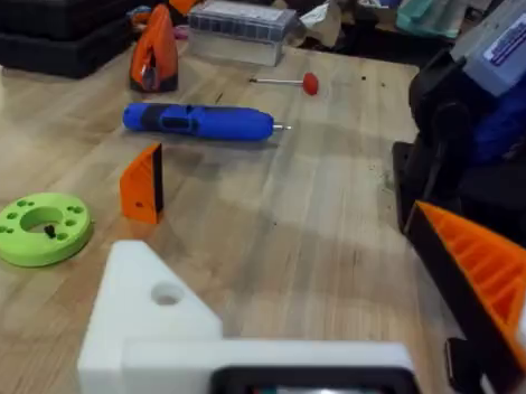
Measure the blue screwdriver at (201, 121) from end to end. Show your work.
Actual size ≈ 23.6 cm
Edge pixels: (123, 117), (288, 126)
Size in pixels = sqrt((288 - 123)^2 + (126 - 117)^2) = 165 px
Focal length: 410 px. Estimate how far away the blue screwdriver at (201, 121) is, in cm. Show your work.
Distance = focal length * actual size / size in pixels = 410 * 23.6 / 165 = 58.6 cm
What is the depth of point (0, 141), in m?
0.53
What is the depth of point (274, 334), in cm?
32.5
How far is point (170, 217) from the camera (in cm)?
43.0
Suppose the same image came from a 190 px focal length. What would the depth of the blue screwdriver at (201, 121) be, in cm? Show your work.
Distance = focal length * actual size / size in pixels = 190 * 23.6 / 165 = 27.2 cm
